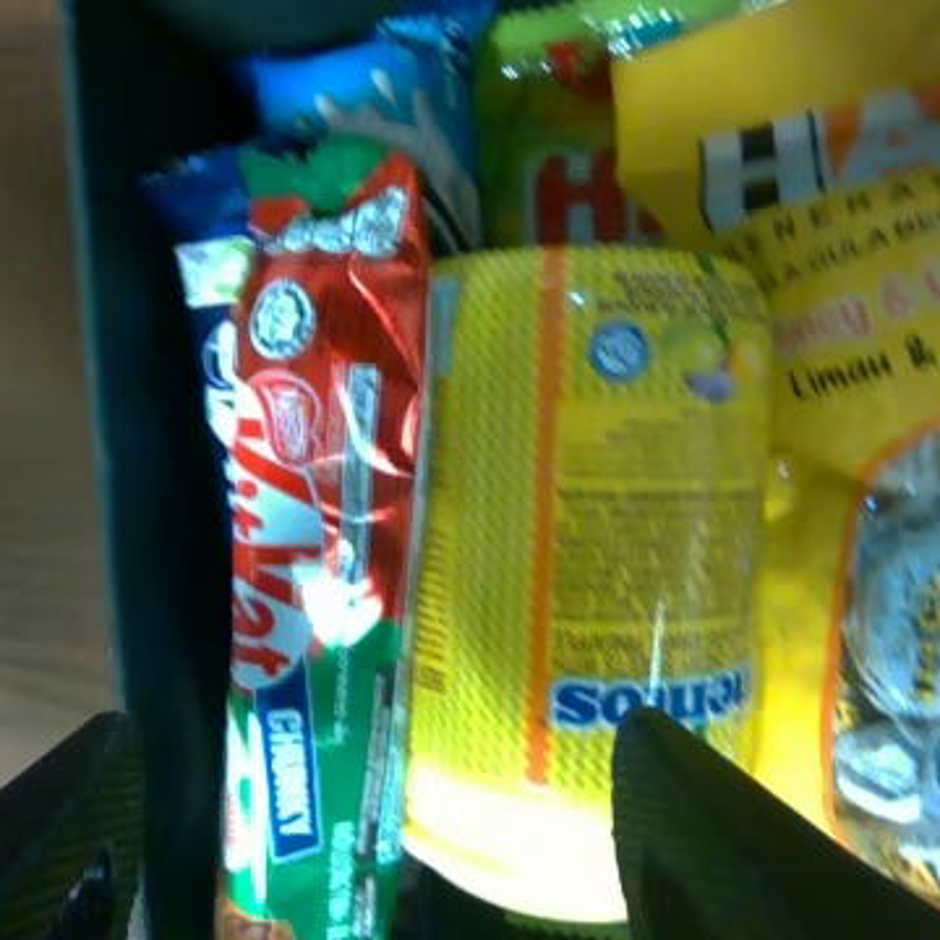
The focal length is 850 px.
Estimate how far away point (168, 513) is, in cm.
14.0
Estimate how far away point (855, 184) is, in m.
0.12
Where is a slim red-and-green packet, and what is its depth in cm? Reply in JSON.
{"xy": [332, 312], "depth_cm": 11.8}
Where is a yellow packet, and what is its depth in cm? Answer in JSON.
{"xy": [599, 390], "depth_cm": 10.7}
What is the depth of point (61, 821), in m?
0.07
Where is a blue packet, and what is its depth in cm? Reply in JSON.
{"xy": [385, 90], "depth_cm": 14.8}
